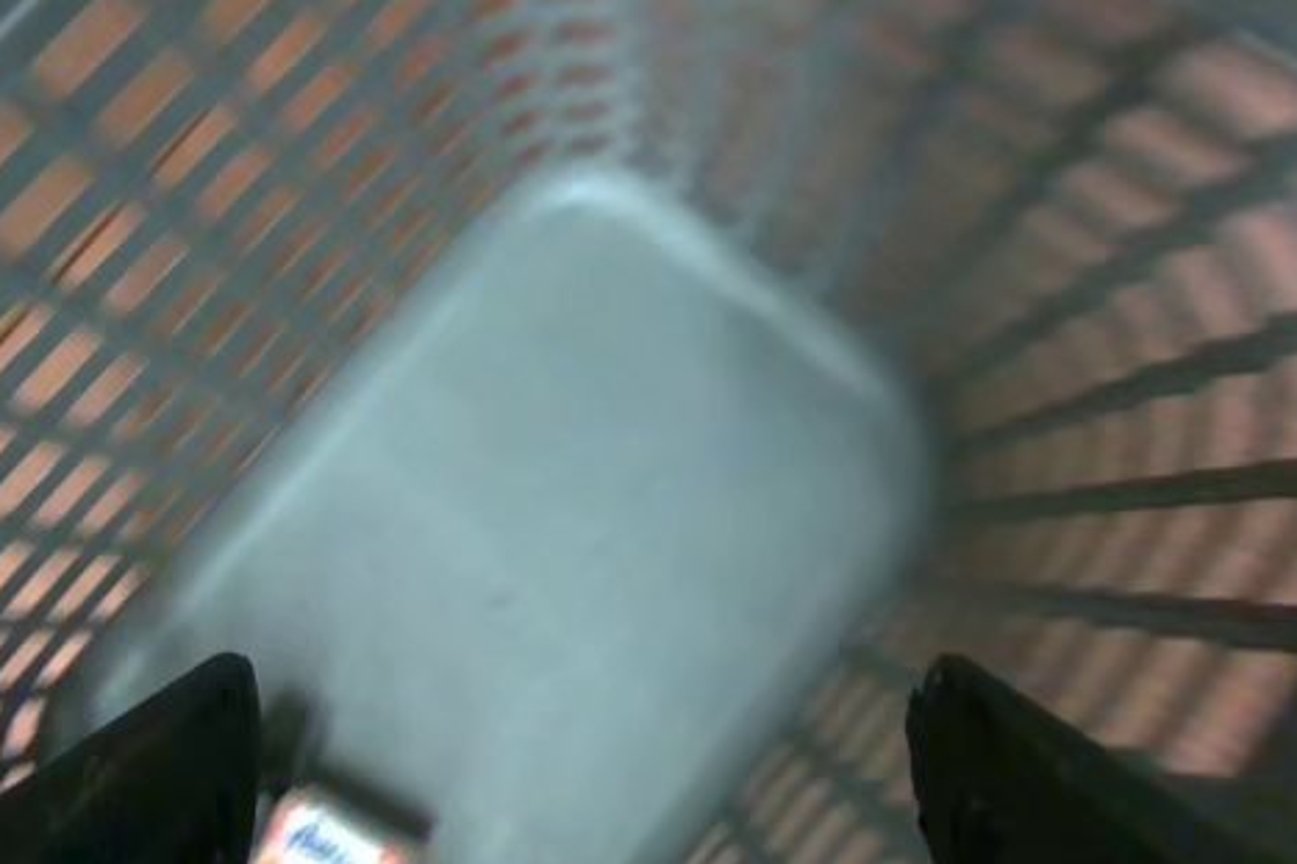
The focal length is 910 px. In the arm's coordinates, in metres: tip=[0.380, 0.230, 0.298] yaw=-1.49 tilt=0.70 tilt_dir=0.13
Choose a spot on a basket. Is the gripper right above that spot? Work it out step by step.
Basket: pixel (1128, 470)
Spot straight below the gripper: (601, 641)
Gap right in the picture ~ 0.148 m
Gap up in the picture ~ 0.050 m
Picture right, in the arm's axes = (cos(yaw), sin(yaw)) = (cos(-1.49), sin(-1.49)) = (0.081, -0.997)
Picture up, in the arm's axes = (-sin(yaw), cos(yaw)) = (0.997, 0.081)
Move = gap right * picture right + gap up * picture up = 0.148 * (0.081, -0.997) + 0.050 * (0.997, 0.081) = (0.062, -0.144) m
New position = tip + move = (0.380, 0.230) + (0.062, -0.144) = (0.442, 0.086) m
Distance to move = sqrt(0.062**2 + (-0.144)**2) = 0.157 m
Lined up (within 0.02 m)? 0.157 >= 0.02, so no
